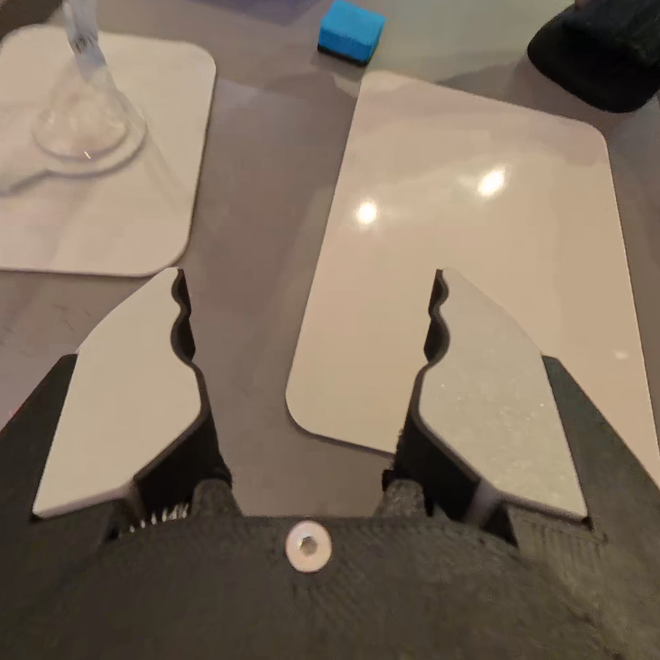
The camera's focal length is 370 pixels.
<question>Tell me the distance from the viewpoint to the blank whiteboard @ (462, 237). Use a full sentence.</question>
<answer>From where the picture was taken, the blank whiteboard @ (462, 237) is about 27.4 cm away.</answer>
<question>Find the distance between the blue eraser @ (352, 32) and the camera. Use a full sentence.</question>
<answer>The distance from the camera to the blue eraser @ (352, 32) comes out to 30.2 cm.</answer>
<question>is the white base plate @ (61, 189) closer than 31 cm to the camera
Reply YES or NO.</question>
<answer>YES.</answer>
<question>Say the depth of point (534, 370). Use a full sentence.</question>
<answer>The distance from the camera to point (534, 370) comes out to 8.5 cm.</answer>
